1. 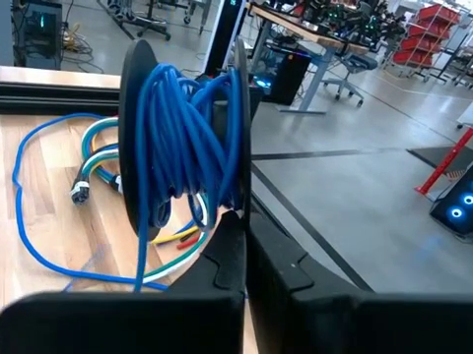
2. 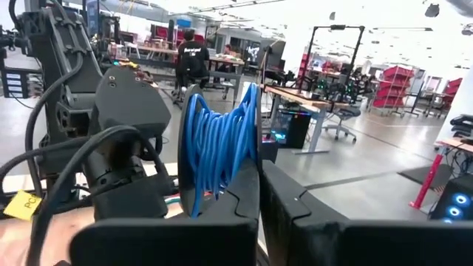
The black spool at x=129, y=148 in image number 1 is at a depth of 0.3 feet.
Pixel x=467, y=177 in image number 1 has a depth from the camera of 7.3 feet.
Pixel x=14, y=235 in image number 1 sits 1.0 feet from the camera.
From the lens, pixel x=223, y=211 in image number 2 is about 0.2 feet away.
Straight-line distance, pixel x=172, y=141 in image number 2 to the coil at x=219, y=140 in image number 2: 9.9 feet.
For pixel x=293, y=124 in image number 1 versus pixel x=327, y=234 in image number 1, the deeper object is pixel x=293, y=124 in image number 1.
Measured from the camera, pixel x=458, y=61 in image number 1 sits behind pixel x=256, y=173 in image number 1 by 11.0 feet.
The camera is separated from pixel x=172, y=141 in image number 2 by 9.9 feet.
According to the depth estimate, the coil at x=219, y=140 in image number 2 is 0.4 feet from the camera.
